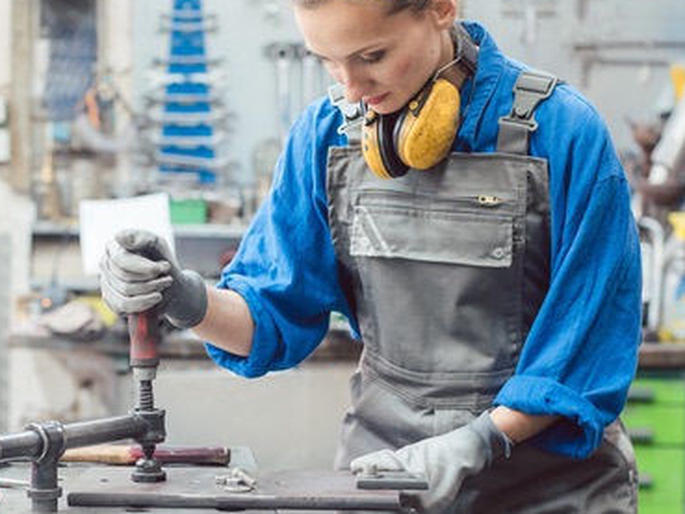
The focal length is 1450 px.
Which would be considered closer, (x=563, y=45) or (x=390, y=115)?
(x=390, y=115)

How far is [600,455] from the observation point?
179cm

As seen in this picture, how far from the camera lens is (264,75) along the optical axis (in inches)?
166

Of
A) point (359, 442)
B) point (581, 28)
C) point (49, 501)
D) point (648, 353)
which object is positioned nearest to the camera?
point (49, 501)

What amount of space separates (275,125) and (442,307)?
246 cm

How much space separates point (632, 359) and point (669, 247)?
2.19 m

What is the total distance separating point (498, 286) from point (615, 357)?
169 millimetres

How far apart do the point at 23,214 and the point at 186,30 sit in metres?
0.72

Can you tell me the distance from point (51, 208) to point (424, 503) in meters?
2.68

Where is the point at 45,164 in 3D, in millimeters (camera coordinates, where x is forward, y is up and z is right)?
(4139, 266, -850)

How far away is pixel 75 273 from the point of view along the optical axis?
4.19 meters

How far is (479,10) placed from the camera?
4.24 meters

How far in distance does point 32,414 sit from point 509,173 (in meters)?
2.75

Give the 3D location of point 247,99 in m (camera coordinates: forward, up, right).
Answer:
(4.22, 0.46, -0.27)

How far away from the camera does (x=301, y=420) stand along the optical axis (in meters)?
3.61

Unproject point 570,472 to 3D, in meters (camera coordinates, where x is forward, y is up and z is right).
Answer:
(1.79, -0.26, 0.28)

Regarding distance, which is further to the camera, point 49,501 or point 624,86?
point 624,86

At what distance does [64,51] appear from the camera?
13.7 feet

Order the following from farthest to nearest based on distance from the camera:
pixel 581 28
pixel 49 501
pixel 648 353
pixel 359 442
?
pixel 581 28 > pixel 648 353 > pixel 359 442 > pixel 49 501

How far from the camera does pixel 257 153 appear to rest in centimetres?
421

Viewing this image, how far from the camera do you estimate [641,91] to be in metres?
4.30

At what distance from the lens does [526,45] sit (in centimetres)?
424

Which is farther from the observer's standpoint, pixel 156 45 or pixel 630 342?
pixel 156 45
